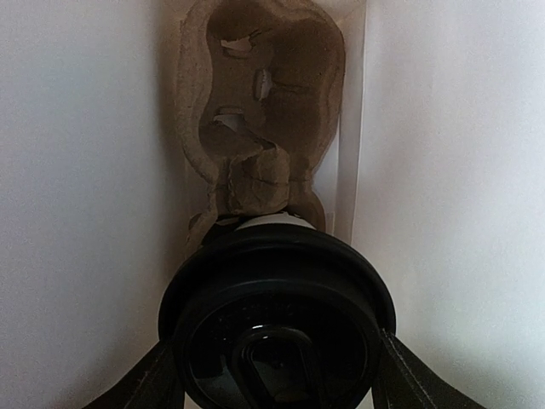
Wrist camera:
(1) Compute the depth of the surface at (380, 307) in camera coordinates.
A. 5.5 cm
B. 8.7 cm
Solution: B
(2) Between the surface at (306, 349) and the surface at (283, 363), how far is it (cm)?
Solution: 0.9 cm
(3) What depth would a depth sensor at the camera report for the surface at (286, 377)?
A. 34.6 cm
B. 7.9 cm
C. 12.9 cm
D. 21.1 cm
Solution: B
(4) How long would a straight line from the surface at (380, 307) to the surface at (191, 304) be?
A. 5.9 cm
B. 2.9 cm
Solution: A
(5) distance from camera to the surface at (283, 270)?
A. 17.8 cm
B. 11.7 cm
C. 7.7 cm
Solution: C
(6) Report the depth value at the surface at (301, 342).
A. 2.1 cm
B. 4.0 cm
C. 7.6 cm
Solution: C
